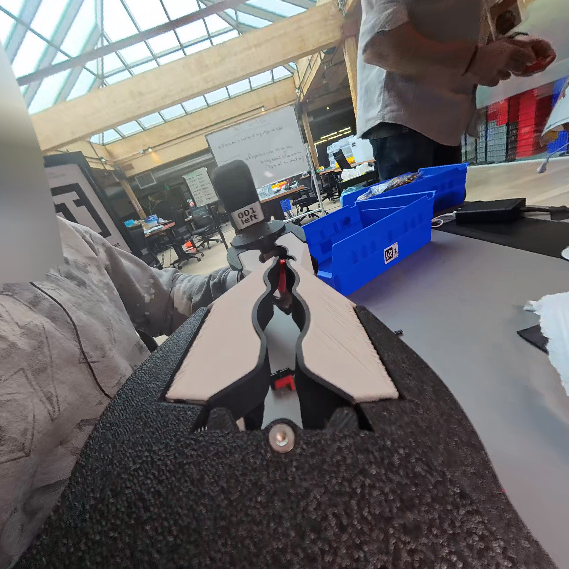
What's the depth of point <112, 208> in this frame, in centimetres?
70.4
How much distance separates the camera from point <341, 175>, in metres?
2.652
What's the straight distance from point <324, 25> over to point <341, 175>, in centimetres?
398.2
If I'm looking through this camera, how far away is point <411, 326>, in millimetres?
306
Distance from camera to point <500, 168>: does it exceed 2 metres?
yes
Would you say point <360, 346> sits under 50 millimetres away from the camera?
no
